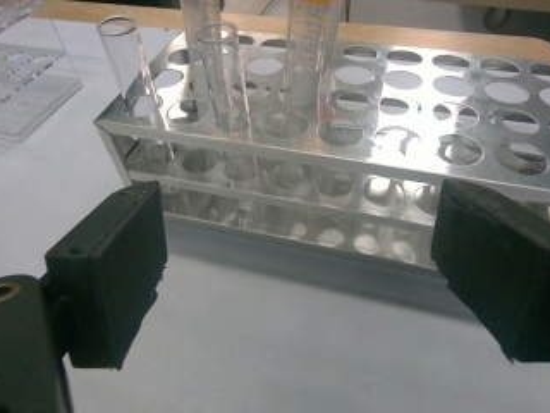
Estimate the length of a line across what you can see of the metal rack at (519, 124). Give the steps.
True size ≈ 11.4 cm
Opposite edges: (361, 254), (381, 45)
Size in the image = √((381 - 361)² + (254 - 45)²) = 210 px
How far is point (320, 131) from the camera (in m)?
0.158
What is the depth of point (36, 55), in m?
0.304
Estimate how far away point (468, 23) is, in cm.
193.7
